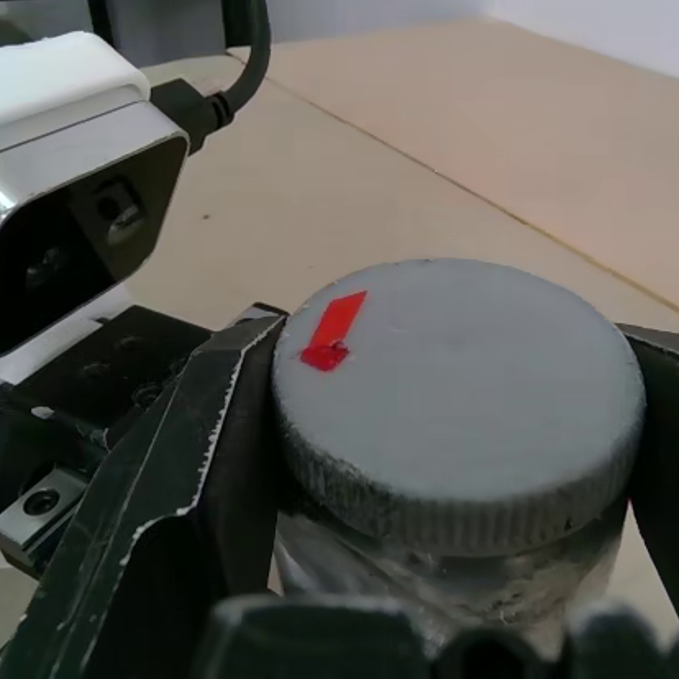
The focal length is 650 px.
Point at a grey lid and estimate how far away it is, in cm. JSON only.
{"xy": [473, 425], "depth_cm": 7.4}
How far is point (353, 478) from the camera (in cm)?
6.9
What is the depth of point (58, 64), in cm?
11.1
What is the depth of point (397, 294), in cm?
9.5
